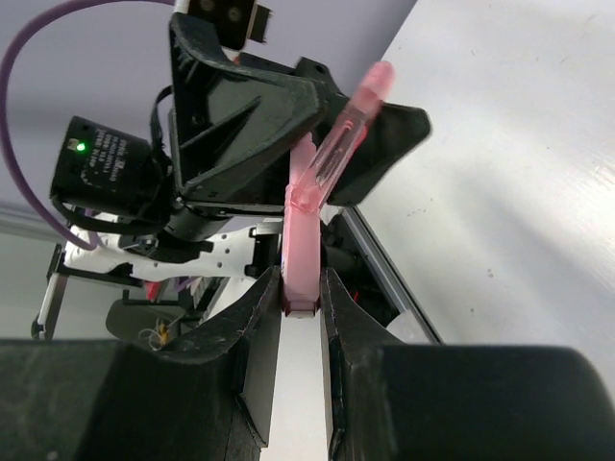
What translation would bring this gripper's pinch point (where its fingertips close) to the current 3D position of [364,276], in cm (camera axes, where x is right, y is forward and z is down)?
(6.9, 34.4, 4.4)

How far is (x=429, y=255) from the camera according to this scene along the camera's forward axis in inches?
16.79

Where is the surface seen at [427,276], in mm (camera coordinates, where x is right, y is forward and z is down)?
(124, 422, 54)

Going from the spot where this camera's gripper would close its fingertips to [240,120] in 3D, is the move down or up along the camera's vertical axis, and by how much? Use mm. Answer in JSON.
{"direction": "up", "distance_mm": 64}

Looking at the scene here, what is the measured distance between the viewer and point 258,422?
0.100 metres

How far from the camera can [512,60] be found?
1.302 ft

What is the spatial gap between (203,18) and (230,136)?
11.3 centimetres

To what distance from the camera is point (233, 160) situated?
148mm

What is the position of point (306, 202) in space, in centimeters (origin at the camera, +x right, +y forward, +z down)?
(-0.4, 15.3, -1.0)

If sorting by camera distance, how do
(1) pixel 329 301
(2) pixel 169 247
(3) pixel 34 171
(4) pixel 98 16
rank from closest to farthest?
1. (1) pixel 329 301
2. (2) pixel 169 247
3. (4) pixel 98 16
4. (3) pixel 34 171

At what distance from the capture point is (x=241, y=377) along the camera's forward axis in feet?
0.267

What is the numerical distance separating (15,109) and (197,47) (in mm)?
523

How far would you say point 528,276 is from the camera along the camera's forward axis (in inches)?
12.97

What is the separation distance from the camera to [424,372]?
33 millimetres

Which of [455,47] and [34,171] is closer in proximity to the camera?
[455,47]

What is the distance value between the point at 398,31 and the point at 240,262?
0.477 m

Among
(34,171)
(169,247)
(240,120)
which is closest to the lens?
(240,120)

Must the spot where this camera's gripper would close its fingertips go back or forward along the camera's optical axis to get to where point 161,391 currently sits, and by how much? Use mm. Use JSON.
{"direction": "back", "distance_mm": 104}

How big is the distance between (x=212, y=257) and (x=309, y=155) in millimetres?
331

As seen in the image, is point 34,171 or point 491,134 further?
point 34,171

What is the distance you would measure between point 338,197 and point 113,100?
1.675 ft

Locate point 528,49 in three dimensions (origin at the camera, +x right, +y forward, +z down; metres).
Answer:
(0.220, 0.384, -0.184)

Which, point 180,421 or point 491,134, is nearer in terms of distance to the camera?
point 180,421

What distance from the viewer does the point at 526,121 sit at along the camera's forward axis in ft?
1.206

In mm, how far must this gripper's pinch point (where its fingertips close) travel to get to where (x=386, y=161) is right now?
68

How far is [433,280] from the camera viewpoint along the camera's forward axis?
16.25 inches

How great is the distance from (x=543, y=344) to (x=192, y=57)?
0.326 m
